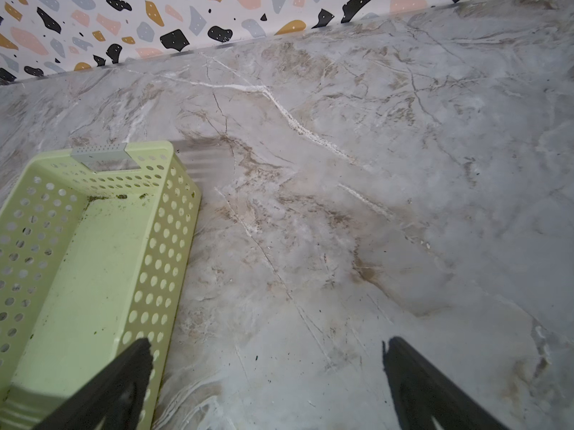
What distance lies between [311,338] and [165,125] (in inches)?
14.25

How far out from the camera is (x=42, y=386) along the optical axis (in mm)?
245

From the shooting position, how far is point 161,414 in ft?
0.725

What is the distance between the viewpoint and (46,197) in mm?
289

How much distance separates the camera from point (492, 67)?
314mm

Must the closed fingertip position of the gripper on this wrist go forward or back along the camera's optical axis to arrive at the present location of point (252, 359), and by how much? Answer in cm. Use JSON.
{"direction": "forward", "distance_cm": 13.4}

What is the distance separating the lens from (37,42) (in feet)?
1.581

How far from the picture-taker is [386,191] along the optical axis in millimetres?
273

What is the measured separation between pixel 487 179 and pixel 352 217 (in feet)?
0.449

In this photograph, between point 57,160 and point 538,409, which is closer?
point 538,409

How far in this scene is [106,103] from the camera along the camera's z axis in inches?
17.00

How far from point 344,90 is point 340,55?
0.227 ft

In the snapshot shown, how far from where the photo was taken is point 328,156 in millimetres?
304

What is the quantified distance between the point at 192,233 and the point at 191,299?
0.072 metres

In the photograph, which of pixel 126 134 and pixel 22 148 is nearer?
pixel 126 134

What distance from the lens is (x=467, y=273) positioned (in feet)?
0.755

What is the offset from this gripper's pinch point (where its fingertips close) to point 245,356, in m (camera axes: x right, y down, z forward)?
(-0.032, 0.077, 0.136)

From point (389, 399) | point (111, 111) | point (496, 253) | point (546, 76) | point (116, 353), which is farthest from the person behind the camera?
point (111, 111)

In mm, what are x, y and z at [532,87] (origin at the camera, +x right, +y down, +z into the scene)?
(276, -135, 295)

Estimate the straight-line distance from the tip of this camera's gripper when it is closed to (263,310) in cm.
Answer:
15.6

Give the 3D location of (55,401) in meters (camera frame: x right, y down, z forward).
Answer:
(-0.244, 0.184, 0.237)

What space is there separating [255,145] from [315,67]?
154mm

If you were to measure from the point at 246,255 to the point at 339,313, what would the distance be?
0.365 ft

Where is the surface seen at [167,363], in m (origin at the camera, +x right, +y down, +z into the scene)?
(-0.122, 0.141, 0.238)

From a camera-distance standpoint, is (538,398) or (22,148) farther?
(22,148)

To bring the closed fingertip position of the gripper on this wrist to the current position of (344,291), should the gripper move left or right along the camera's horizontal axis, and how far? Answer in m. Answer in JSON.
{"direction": "right", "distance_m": 0.063}

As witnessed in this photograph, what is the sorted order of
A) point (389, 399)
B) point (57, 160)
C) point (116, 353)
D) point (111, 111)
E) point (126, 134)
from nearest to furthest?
1. point (116, 353)
2. point (389, 399)
3. point (57, 160)
4. point (126, 134)
5. point (111, 111)
